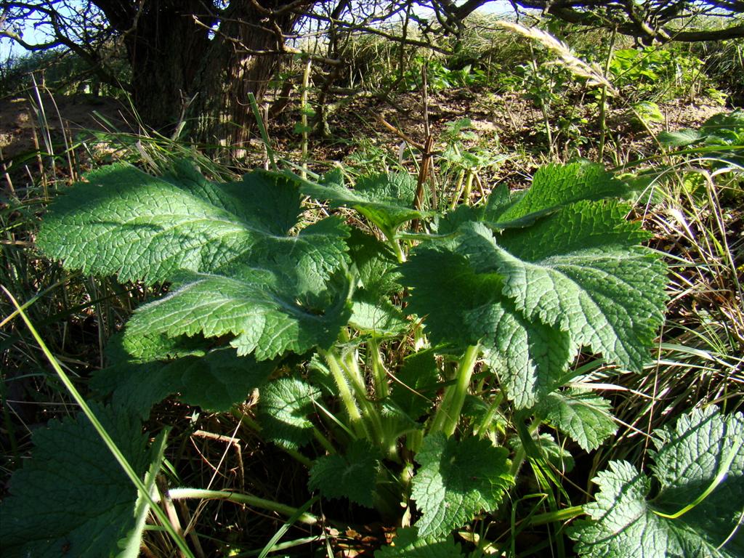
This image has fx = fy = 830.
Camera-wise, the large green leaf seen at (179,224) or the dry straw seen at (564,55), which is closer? large green leaf
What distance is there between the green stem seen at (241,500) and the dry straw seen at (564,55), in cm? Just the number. 49.0
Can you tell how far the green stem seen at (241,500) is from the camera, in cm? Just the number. 65.9
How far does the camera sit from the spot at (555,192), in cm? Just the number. 68.0
